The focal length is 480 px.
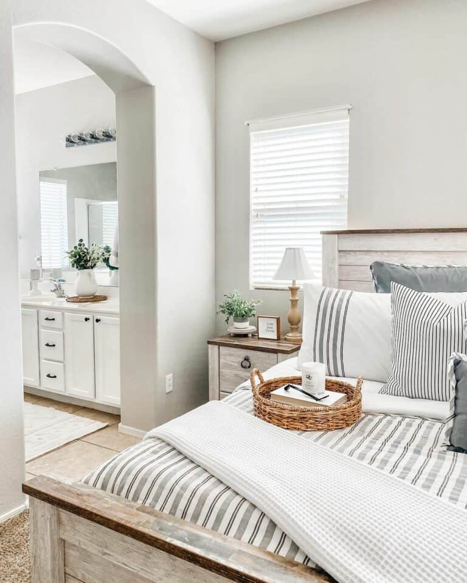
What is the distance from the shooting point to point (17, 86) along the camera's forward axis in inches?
172

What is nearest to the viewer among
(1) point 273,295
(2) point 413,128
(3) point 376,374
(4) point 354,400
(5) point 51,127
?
(4) point 354,400

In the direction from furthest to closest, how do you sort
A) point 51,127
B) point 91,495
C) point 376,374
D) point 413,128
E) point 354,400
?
point 51,127 → point 413,128 → point 376,374 → point 354,400 → point 91,495

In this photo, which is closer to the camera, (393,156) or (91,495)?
(91,495)

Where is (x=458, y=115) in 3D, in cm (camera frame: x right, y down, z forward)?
(126, -98, 270)

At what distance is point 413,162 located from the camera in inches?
112

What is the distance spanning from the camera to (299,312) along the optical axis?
125 inches

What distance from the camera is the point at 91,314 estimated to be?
3.53 m

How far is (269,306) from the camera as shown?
11.3 feet

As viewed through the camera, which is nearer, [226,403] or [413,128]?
[226,403]

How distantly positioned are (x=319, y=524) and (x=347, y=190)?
2.44 meters

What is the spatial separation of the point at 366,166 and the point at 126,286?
1.70 meters

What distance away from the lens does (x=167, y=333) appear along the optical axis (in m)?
3.16

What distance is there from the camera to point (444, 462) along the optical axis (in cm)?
131

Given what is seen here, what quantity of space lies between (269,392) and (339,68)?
220cm

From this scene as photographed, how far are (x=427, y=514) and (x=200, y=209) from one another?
271cm

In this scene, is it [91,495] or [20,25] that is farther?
[20,25]

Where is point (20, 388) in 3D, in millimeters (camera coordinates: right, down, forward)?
(-985, 451, 2244)

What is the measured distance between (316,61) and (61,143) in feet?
8.07

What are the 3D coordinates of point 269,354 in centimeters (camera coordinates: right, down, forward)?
(22, 39, 296)

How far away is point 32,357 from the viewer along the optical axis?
12.8 ft

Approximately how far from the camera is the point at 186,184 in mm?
3283

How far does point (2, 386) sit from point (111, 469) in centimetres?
109
